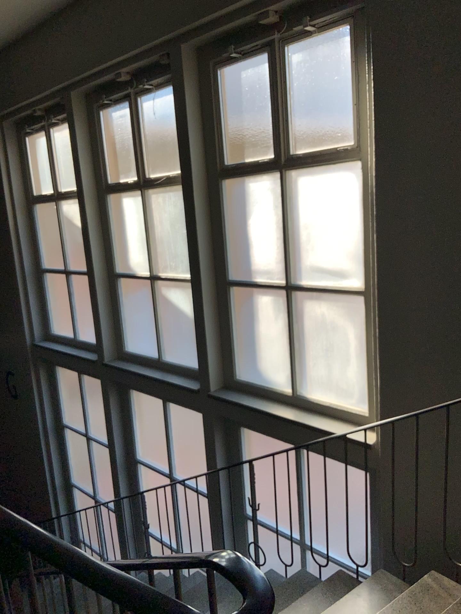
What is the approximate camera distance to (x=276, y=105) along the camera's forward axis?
3.46 meters

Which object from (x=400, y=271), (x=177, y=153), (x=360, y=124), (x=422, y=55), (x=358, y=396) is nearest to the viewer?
(x=422, y=55)

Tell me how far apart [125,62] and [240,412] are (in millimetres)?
3028

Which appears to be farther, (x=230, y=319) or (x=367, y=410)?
(x=230, y=319)

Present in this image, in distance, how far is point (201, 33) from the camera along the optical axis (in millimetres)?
3668

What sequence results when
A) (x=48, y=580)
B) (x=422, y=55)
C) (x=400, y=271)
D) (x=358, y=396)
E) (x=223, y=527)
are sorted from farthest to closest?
(x=223, y=527) > (x=358, y=396) > (x=400, y=271) > (x=422, y=55) > (x=48, y=580)

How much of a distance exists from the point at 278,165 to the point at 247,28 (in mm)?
940

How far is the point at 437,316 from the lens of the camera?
2.70 m

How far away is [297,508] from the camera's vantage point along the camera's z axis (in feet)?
11.1

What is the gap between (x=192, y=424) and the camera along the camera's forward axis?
473 cm

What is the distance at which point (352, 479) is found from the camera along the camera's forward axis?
146 inches

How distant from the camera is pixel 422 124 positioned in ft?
8.45

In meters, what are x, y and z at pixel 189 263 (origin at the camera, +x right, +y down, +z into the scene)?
(-0.34, -0.34, 4.25)

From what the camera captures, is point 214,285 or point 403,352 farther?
point 214,285

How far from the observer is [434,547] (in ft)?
9.56

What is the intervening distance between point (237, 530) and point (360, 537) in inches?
46.7

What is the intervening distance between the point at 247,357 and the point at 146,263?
145 centimetres

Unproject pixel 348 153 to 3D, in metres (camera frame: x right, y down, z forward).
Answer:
(0.72, -0.94, 3.19)

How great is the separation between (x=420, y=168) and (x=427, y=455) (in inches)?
61.8

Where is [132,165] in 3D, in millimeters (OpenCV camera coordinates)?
(-913, -1284, 4730)

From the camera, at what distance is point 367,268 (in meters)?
2.95

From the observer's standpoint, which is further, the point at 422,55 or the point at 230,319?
the point at 230,319

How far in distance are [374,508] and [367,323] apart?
4.22 ft
